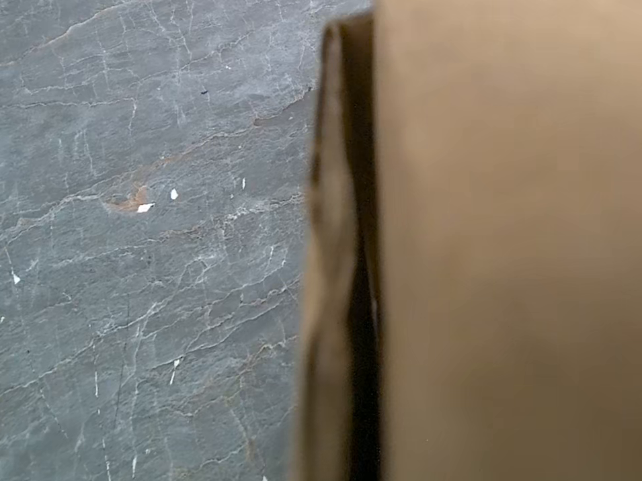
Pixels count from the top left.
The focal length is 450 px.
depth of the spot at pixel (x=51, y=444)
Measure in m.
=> 0.192 meters
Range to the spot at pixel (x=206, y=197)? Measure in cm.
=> 22.5 centimeters
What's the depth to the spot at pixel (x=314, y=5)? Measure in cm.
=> 27.0 centimeters
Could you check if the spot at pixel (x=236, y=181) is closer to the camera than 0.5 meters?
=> yes
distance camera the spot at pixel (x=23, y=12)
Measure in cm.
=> 30.3 centimeters
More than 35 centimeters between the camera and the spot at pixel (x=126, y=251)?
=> no
